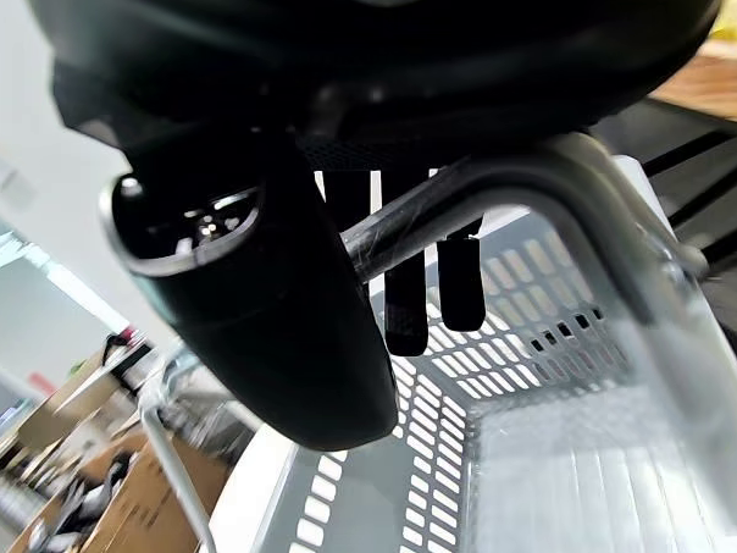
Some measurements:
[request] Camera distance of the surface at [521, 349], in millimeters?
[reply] around 317 millimeters
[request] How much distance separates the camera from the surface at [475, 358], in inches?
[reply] around 13.3 inches
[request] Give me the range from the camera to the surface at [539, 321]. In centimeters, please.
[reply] around 29.6 centimeters
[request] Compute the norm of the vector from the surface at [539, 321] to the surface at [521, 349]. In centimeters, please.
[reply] around 3.5 centimeters
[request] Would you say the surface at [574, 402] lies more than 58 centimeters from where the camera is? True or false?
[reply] false
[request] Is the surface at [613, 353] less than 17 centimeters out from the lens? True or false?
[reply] false
